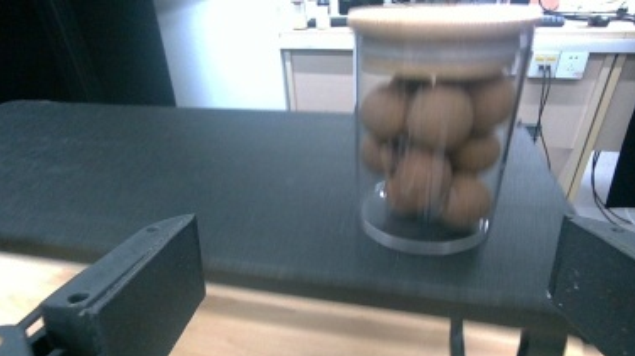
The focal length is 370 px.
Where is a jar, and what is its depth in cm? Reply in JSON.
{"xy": [441, 54], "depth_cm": 12.6}
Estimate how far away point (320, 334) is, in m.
0.38
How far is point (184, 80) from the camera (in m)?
1.69
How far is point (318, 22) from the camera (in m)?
1.50
